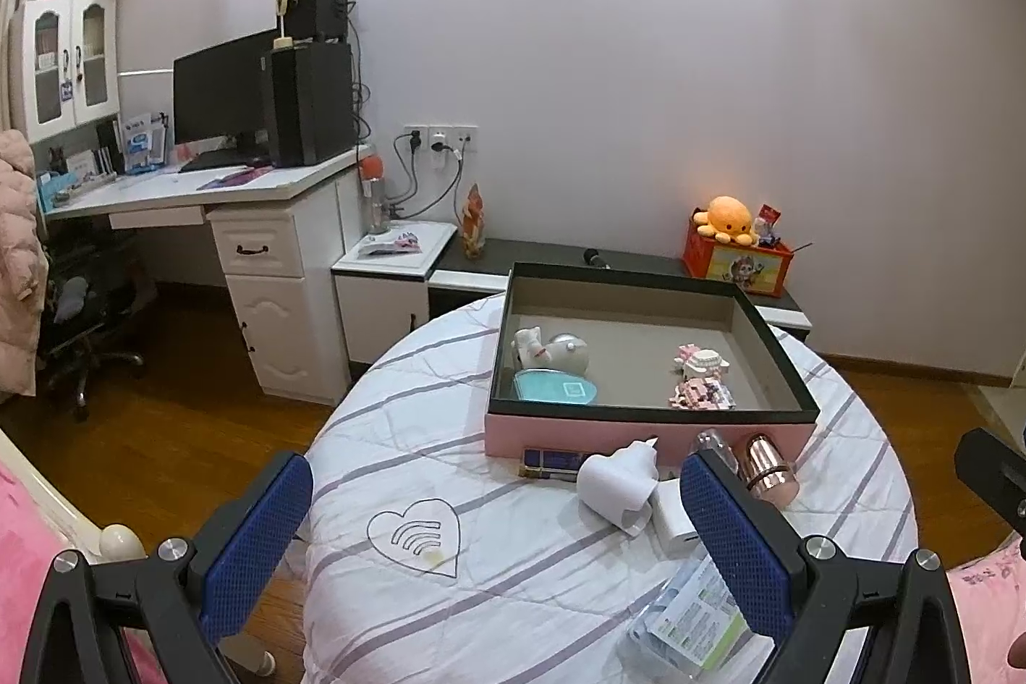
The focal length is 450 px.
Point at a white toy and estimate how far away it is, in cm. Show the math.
Position in the image: (565, 352)
Edge pixels: (514, 345), (587, 355)
Size in pixels = sqrt((587 - 514)^2 + (355 - 345)^2) = 74 px
Actual size ≈ 6.6 cm
Distance = focal length * actual size / size in pixels = 450 * 6.6 / 74 = 40.1 cm
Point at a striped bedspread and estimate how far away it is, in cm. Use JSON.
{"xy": [456, 669], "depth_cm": 19.5}
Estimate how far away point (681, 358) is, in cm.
42.0
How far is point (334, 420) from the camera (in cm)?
36.8
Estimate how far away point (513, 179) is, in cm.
141.7
